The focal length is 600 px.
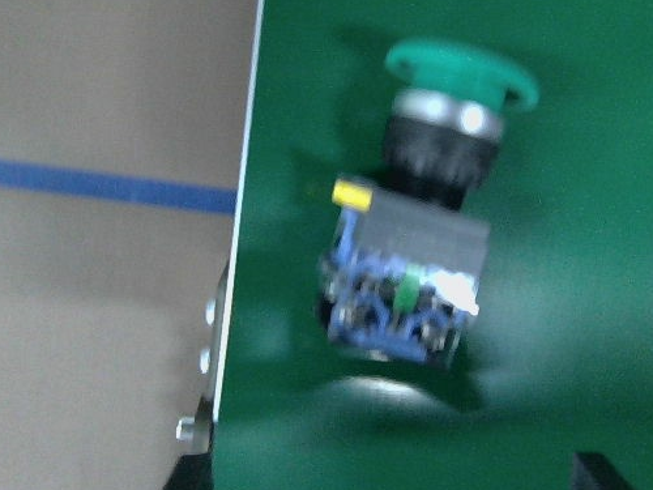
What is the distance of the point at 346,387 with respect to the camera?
0.571 ft

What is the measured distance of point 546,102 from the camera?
170mm

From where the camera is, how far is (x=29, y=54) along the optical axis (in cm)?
22.3

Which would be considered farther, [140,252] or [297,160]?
[140,252]

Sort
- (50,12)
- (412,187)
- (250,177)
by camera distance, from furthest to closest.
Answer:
(50,12)
(250,177)
(412,187)

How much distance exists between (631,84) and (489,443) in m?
0.114

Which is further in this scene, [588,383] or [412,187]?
[588,383]

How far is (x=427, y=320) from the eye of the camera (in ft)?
0.451

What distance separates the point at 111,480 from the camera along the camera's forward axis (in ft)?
0.798

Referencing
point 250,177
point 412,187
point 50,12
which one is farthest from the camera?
point 50,12

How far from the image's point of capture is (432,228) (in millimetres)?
136

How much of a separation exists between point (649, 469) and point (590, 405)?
0.031 meters

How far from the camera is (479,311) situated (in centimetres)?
17.6

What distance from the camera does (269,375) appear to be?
171 millimetres

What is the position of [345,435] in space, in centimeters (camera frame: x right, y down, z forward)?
(0.6, 5.6, 17.6)

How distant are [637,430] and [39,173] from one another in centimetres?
22.4

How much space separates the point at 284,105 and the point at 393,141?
3.4cm

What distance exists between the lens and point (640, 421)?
0.608 ft

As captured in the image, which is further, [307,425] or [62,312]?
[62,312]

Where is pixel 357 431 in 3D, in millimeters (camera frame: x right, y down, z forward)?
(9, 55, 176)

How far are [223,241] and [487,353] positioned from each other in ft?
0.365

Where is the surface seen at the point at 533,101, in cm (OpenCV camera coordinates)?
(5.6, -3.9, 16.2)

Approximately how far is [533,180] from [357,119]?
54 mm
